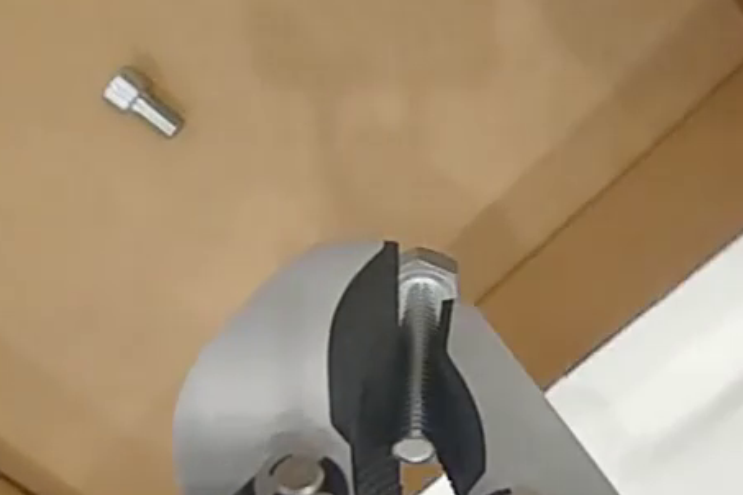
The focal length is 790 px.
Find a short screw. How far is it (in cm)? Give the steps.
Pixel: (143, 100)
Edge pixels: (110, 81), (181, 122)
Span in pixels = sqrt((181 - 110)**2 + (122 - 81)**2) = 82 px
Real span ~ 2.2 cm
Distance from the camera = focal length * real span / span in pixels = 790 * 2.2 / 82 = 21.2 cm
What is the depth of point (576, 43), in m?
0.213
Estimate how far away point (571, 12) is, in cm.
21.0
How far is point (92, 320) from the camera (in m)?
0.259
